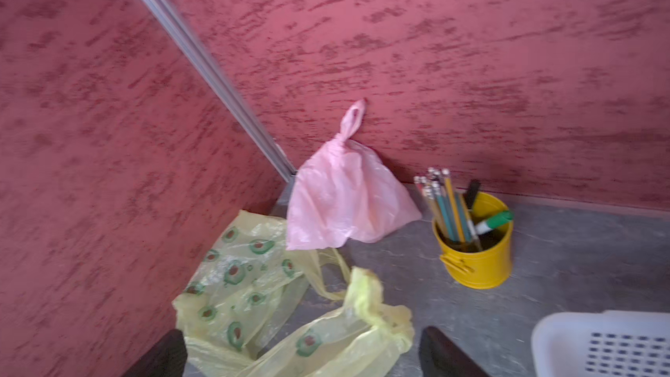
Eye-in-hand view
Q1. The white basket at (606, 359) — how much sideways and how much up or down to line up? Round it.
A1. right by 33 centimetres and down by 18 centimetres

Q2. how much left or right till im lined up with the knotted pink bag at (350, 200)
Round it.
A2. right by 9 centimetres

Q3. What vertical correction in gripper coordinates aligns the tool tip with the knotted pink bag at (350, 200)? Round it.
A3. down by 13 centimetres

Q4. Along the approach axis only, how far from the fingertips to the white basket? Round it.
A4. 12 centimetres

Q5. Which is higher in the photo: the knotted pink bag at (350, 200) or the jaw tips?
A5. the knotted pink bag at (350, 200)

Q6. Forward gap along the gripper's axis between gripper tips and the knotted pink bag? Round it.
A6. 36 centimetres

